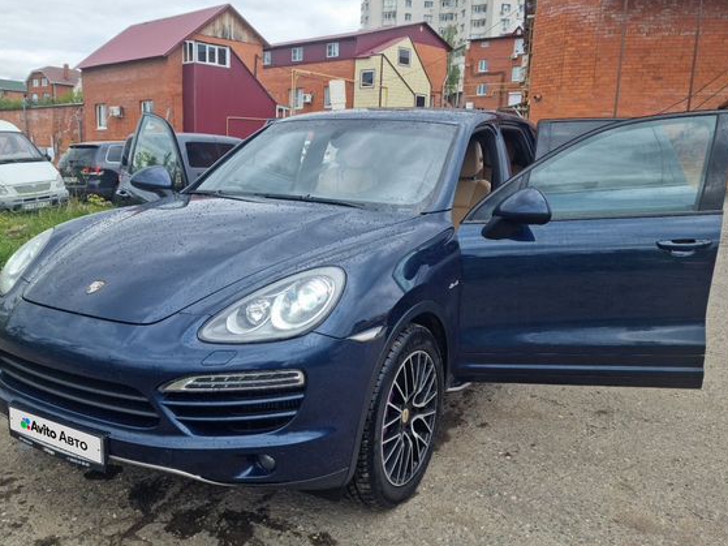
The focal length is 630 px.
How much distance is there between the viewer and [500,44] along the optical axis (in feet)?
155

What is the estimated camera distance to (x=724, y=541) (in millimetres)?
2524

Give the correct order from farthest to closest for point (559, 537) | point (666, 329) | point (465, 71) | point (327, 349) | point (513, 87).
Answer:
point (465, 71) → point (513, 87) → point (666, 329) → point (559, 537) → point (327, 349)

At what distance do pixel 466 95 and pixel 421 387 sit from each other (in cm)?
4938

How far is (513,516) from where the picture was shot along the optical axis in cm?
262

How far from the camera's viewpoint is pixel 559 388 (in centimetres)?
410

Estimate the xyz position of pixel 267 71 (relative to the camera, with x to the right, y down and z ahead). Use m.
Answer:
(-6.30, -13.17, 40.72)

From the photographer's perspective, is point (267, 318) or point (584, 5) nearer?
point (267, 318)

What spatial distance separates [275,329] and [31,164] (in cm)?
1050

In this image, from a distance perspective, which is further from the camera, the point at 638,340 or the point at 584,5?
the point at 584,5

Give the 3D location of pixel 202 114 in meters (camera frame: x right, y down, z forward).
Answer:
(-8.11, -7.98, 31.25)

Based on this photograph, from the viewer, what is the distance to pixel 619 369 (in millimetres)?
3036

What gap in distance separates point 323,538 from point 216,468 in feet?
2.02

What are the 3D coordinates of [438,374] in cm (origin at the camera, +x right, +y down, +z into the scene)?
(32, 44, 279)

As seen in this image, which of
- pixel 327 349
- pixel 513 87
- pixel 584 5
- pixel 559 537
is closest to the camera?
pixel 327 349

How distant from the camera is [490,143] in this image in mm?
3830

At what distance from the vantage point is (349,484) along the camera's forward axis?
2424mm

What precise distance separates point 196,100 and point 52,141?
13.0 meters

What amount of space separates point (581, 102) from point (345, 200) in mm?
16960

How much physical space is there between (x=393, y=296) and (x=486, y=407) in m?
1.65

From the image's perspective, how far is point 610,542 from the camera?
8.16 ft

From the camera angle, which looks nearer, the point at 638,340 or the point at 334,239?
the point at 334,239

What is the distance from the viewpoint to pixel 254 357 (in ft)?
6.69
